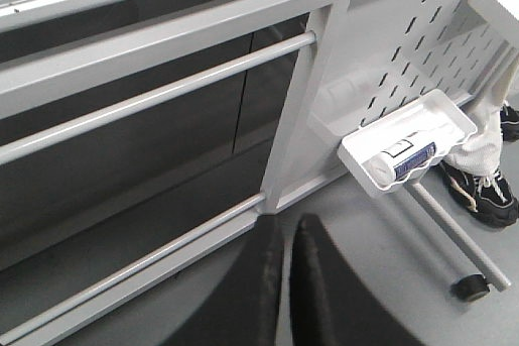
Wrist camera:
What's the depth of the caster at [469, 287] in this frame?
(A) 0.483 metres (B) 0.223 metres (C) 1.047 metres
(C)

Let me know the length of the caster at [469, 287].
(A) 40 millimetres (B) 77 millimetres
(B)

